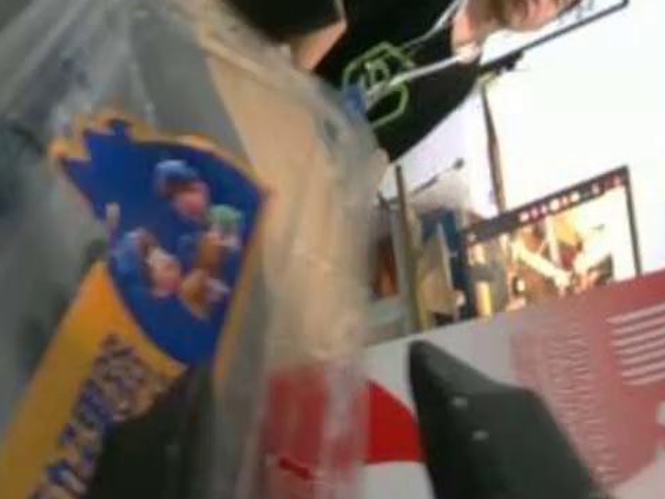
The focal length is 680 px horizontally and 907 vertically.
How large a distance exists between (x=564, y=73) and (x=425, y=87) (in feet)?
4.043

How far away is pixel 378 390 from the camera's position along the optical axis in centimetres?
35.5

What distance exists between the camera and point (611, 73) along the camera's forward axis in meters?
2.994

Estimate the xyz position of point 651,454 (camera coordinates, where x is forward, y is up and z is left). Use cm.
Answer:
(29.0, -6.4, -13.1)

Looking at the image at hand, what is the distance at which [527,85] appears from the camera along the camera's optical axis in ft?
9.861

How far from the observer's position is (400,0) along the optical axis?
1857mm

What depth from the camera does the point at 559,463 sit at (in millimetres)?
96

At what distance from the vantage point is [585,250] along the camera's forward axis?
1496mm

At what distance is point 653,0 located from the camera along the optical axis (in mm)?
2845

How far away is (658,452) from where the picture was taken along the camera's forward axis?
0.289 m

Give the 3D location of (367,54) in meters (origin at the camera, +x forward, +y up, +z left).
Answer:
(1.885, 0.387, -0.081)

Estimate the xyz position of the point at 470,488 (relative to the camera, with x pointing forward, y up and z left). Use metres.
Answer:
(0.098, -0.026, -0.020)

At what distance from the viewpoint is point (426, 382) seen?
12.0 cm
